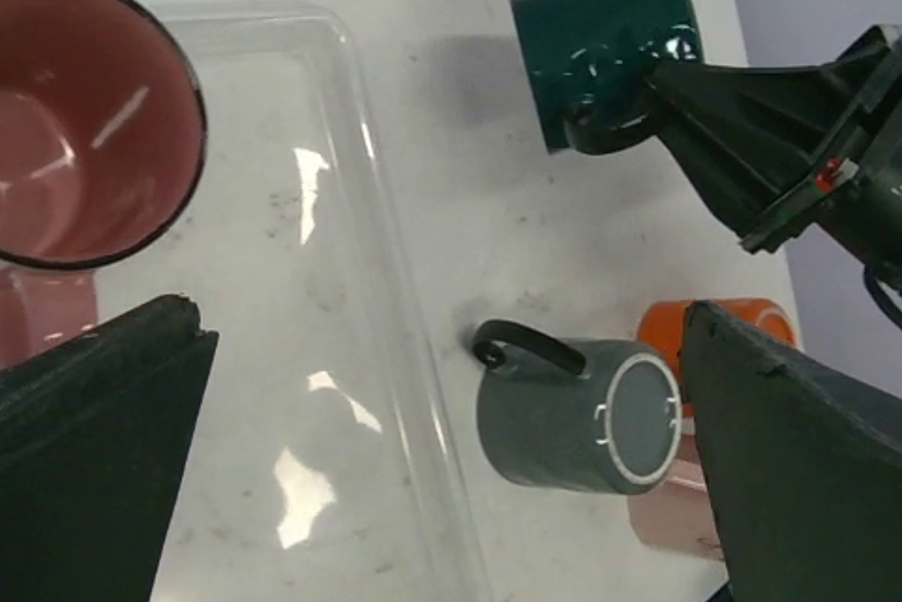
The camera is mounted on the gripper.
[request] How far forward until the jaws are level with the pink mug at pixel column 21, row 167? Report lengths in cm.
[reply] 13.6 centimeters
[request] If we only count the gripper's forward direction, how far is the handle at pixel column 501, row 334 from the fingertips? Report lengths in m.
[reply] 0.155 meters
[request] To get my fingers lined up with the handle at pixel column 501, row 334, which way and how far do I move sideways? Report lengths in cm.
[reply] right 2.3 centimeters
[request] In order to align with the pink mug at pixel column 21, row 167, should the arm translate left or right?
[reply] left
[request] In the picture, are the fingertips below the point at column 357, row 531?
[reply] no
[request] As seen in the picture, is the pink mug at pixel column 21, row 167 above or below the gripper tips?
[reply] above
